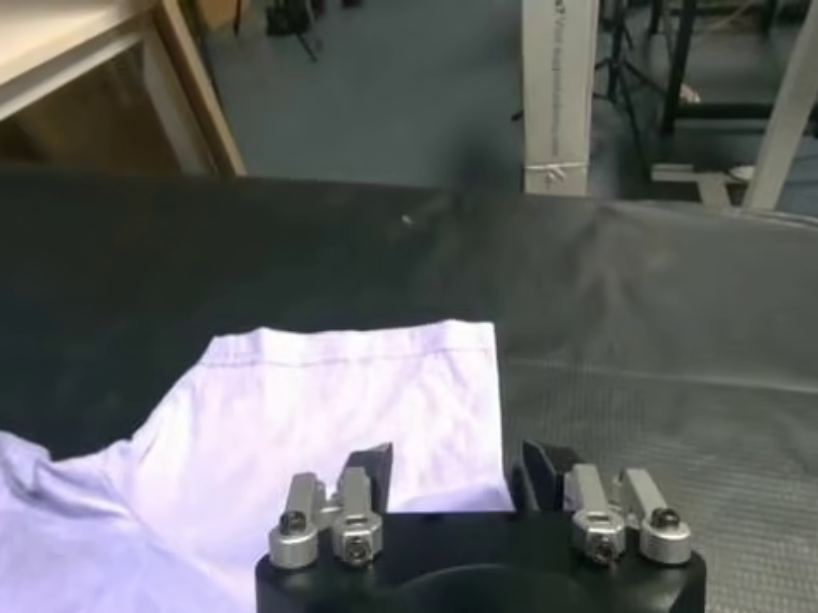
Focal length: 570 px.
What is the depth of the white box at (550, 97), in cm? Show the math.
Actual span ≈ 10.7 cm
Edge pixels: (524, 97), (590, 97)
Span in pixels = 590 − 524 = 66 px
Distance from the camera = focal length × actual span / span in pixels = 570 × 10.7 / 66 = 92.4 cm
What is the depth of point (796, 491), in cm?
21.9
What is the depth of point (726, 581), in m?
0.199
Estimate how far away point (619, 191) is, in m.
1.744
